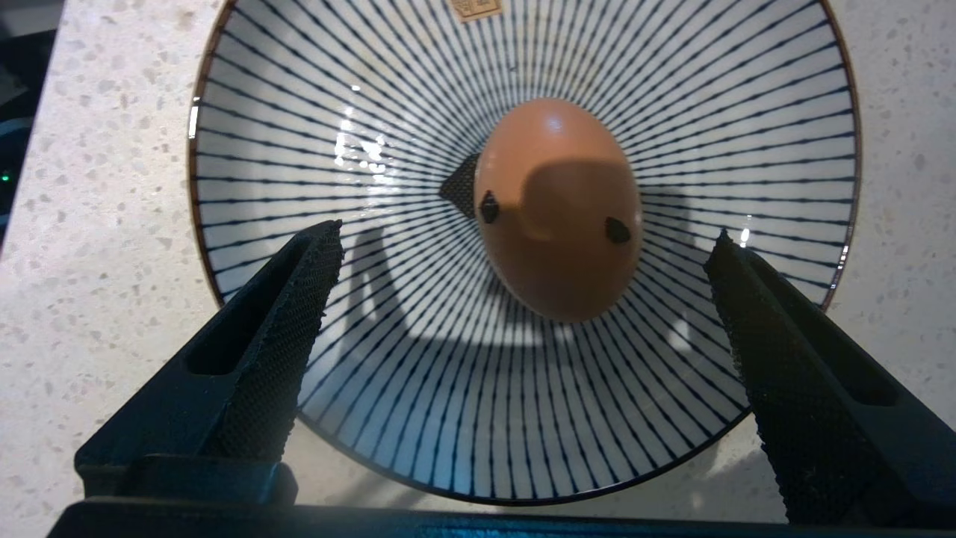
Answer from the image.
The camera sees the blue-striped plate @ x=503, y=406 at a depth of 155 millimetres.
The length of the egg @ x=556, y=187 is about 58 millimetres.
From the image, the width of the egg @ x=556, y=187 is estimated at 40 millimetres.
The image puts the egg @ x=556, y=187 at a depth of 112 millimetres.
